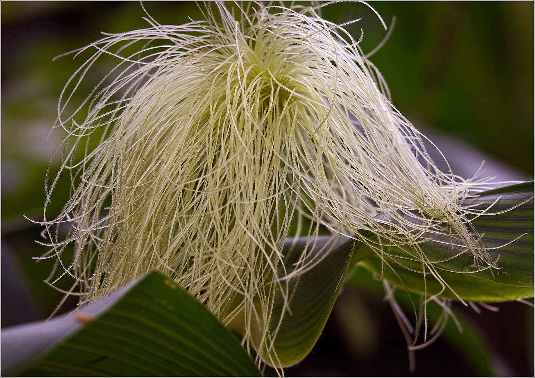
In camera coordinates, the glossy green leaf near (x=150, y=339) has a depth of 127 millimeters.
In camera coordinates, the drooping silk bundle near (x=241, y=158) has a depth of 166 millimeters.
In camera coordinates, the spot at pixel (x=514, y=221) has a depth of 170 millimeters.
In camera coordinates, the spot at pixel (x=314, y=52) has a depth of 168 millimeters.
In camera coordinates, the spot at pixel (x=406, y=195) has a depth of 164 millimeters.
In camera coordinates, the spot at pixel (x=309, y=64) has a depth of 171 millimeters.
